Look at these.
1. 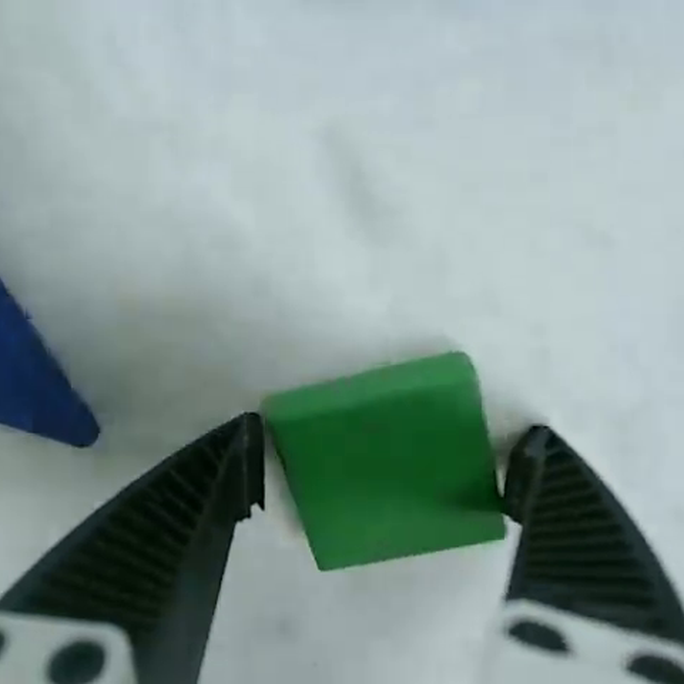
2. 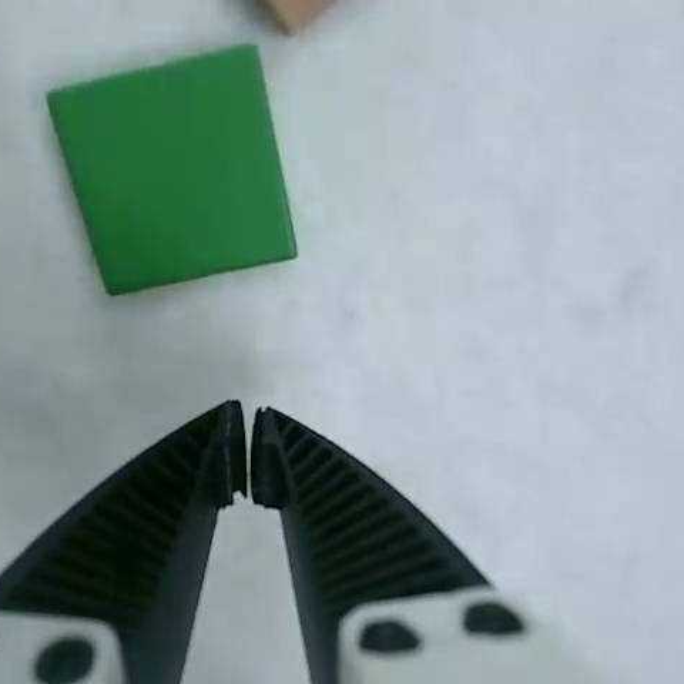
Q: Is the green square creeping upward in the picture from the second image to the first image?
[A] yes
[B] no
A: [B] no
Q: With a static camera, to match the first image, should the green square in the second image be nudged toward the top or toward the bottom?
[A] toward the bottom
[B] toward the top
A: [A] toward the bottom
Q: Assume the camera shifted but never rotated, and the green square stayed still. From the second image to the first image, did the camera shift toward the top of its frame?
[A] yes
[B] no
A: [A] yes
